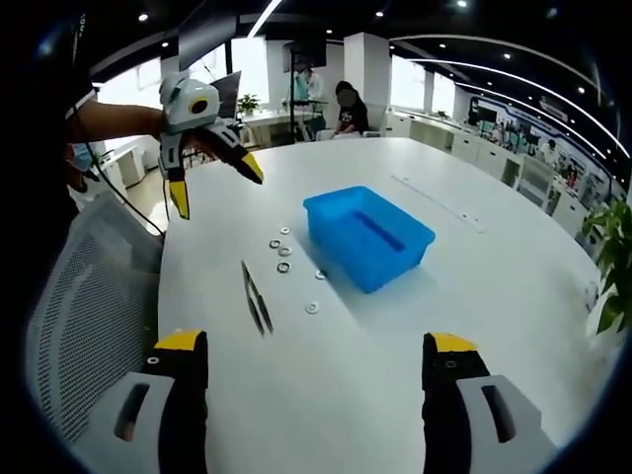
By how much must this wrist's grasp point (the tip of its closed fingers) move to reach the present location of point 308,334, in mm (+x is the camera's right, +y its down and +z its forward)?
(-14, 36, 80)

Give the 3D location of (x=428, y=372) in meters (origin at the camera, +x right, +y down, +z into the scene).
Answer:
(0.052, 0.063, 0.075)

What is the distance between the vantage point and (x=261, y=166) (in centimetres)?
60.4

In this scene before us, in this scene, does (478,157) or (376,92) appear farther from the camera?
(376,92)

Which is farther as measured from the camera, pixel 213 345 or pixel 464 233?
pixel 464 233

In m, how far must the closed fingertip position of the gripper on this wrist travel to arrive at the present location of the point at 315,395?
0.084

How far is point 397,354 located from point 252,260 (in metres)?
0.226

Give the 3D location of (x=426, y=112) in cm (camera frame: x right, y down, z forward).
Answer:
(275.7, -331.1, 408.9)

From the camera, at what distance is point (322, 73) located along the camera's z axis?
3.263m

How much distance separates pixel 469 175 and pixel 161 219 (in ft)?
8.275

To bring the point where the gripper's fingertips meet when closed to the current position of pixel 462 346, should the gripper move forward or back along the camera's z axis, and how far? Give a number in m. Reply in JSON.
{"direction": "back", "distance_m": 0.046}

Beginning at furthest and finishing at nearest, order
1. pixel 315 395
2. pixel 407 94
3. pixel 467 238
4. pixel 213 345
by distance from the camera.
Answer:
pixel 407 94
pixel 467 238
pixel 213 345
pixel 315 395

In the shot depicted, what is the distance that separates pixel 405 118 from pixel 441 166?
2672 millimetres

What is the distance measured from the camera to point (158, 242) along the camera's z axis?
1.006 feet

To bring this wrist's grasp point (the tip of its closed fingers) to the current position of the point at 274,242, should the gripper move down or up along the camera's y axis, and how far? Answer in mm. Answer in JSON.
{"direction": "up", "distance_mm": 60}

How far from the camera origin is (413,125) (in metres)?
2.572

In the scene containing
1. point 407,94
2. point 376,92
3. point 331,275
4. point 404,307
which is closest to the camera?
point 404,307

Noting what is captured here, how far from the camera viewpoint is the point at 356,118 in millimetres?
2033

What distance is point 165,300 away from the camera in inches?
8.82

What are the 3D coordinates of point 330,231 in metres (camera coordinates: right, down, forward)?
(0.015, -0.013, 0.271)

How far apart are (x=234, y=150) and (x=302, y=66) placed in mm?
1908

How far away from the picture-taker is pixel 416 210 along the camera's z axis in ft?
1.315

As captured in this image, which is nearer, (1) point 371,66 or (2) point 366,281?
(2) point 366,281

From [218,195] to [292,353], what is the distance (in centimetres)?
41.4

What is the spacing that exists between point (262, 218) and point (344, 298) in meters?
0.219

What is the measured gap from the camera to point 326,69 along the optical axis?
10.695 ft

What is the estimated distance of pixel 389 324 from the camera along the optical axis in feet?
0.694
